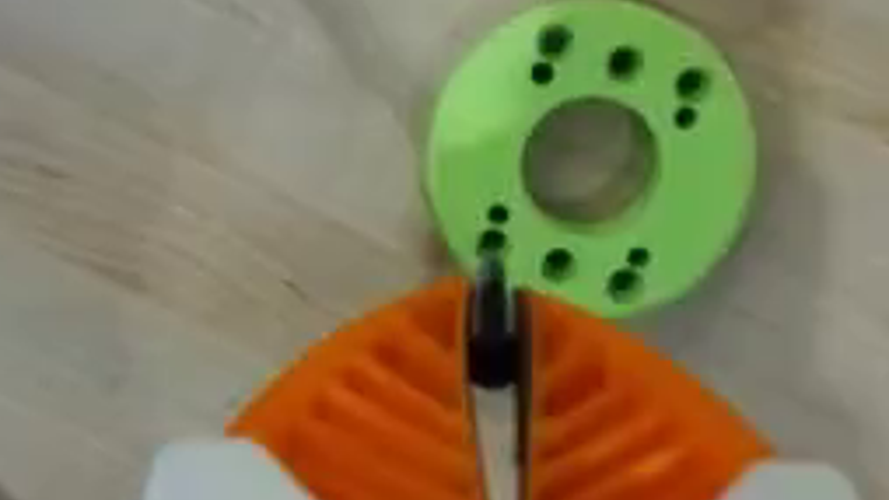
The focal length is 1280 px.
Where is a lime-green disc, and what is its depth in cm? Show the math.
Position in the image: (589, 47)
Endpoints: (443, 96), (747, 203)
Apparent size = sqrt((747 - 443)^2 + (203 - 96)^2) = 322 px
Physical size: about 8.6 cm
Depth = focal length * physical size / apparent size = 1280 * 8.6 / 322 = 34.2 cm
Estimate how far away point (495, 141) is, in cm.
34.0
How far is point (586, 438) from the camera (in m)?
0.167
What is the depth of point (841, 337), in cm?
37.5
